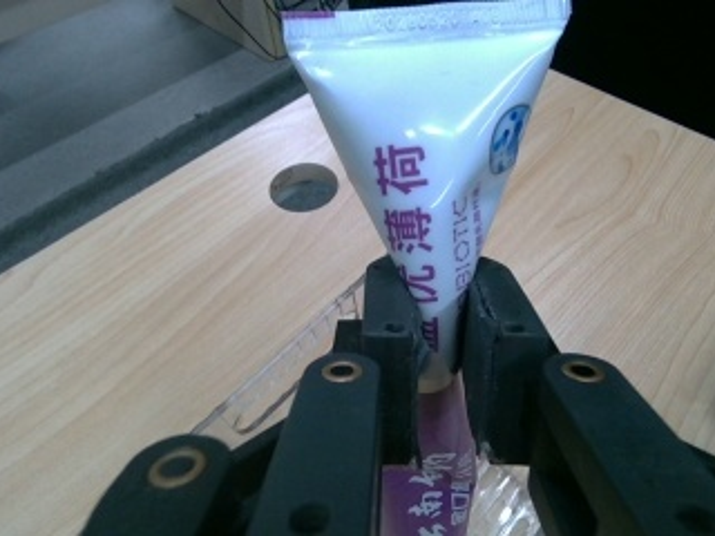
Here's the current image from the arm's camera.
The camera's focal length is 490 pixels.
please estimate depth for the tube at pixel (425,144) I'd say 3 inches.
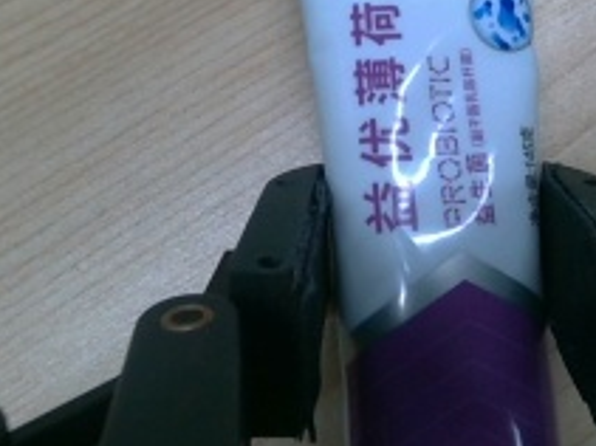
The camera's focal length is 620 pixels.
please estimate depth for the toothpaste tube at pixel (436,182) I'd say 3 inches.
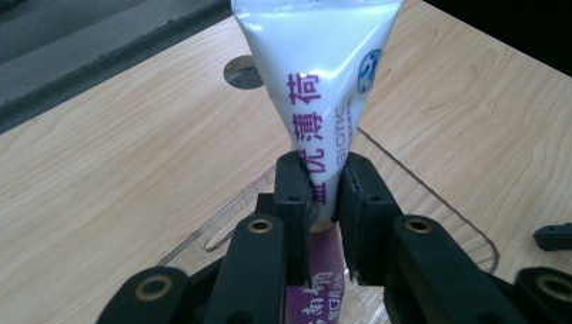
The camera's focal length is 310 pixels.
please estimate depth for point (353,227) I'd say 3 inches.
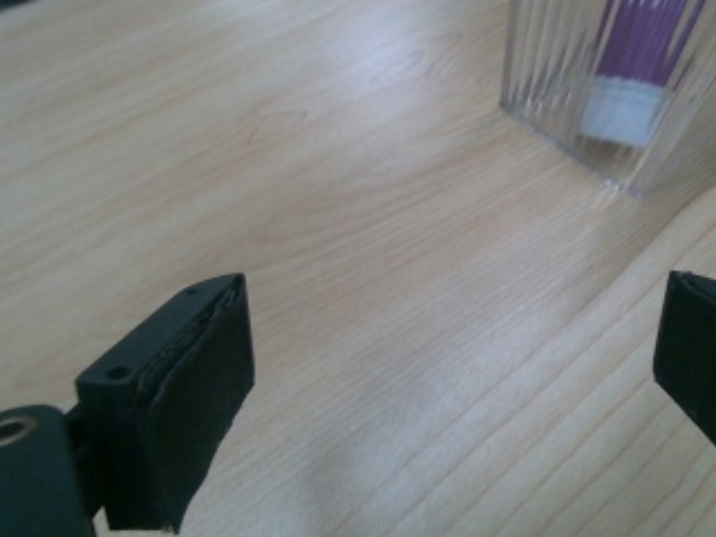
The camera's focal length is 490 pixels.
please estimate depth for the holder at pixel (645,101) I'd say 6 inches.
